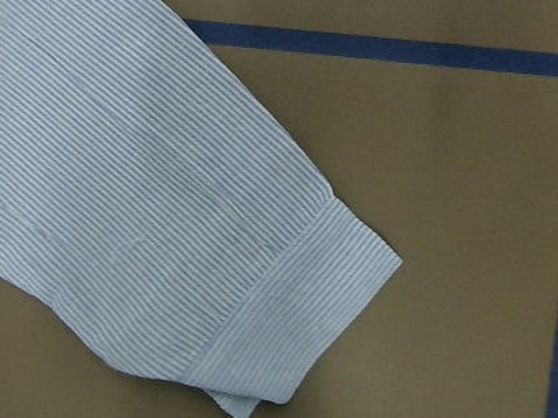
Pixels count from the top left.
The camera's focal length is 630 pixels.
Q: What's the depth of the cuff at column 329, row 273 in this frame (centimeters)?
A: 27.7 centimeters
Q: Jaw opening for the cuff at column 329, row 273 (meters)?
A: 0.043 meters
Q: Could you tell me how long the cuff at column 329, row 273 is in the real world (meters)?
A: 0.094 meters
